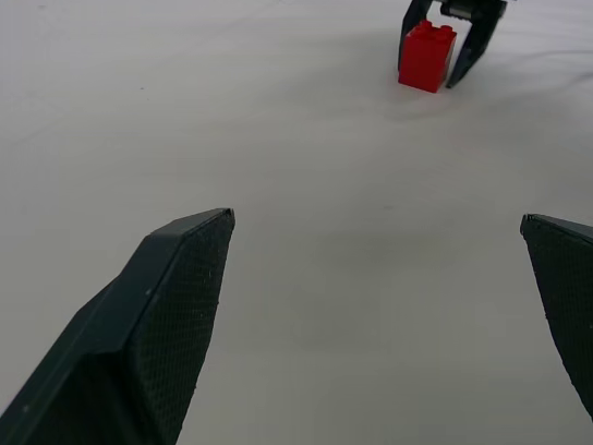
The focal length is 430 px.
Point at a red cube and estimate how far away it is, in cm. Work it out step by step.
Location: (427, 49)
Endpoints: (418, 89), (432, 26)
Apparent size = sqrt((432 - 418)**2 + (89 - 26)**2) = 65 px
Physical size ~ 4.8 cm
Distance = focal length * physical size / apparent size = 430 * 4.8 / 65 = 31.8 cm
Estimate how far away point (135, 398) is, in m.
0.061
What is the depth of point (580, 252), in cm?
8.0
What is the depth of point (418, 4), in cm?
33.8
